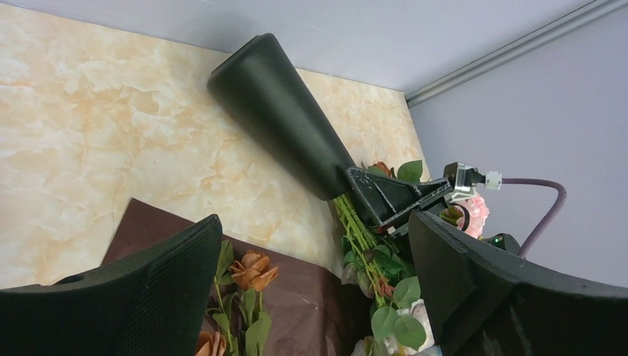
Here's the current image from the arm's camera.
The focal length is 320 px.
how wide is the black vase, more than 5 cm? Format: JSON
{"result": true}
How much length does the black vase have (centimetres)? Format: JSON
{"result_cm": 21.2}
